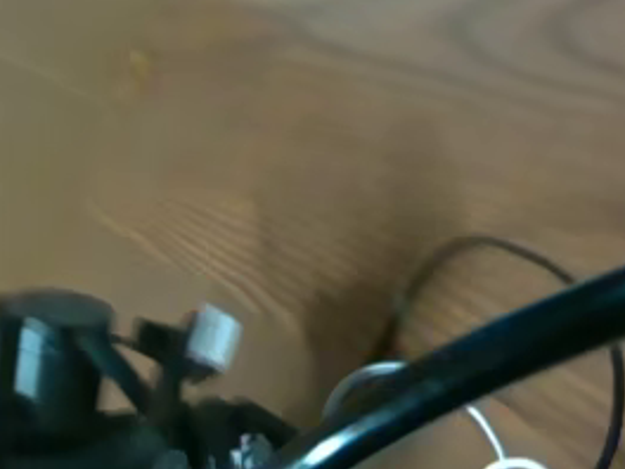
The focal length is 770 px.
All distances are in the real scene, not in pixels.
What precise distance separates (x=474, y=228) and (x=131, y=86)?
600 millimetres

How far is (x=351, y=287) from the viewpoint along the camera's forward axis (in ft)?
1.773

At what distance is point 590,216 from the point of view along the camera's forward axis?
0.432 metres

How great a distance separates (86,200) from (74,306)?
1.874 feet

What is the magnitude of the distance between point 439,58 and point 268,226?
0.612 ft

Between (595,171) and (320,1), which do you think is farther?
(320,1)

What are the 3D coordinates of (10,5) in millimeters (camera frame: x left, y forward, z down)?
(358, 871, -272)

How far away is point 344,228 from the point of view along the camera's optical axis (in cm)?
57.0

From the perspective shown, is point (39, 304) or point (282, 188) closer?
point (39, 304)

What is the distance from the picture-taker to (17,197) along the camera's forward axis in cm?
92.8

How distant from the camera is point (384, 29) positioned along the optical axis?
620 millimetres

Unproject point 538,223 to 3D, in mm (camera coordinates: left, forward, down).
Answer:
(-124, 455, -6)

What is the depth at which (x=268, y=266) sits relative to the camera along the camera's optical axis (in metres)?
0.616

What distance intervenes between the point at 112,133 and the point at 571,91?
0.622 m

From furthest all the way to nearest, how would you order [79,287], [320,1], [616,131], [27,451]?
[79,287], [320,1], [616,131], [27,451]

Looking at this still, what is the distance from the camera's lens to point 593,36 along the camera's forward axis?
474mm

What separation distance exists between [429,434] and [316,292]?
0.150 meters

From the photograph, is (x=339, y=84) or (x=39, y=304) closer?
(x=39, y=304)

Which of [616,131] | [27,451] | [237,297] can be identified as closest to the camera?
[27,451]

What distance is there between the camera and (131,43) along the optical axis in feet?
3.170

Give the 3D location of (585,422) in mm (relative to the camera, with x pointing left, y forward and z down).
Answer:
(-130, 393, 91)

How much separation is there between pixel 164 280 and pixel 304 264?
19.5 centimetres

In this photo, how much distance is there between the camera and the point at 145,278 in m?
0.754
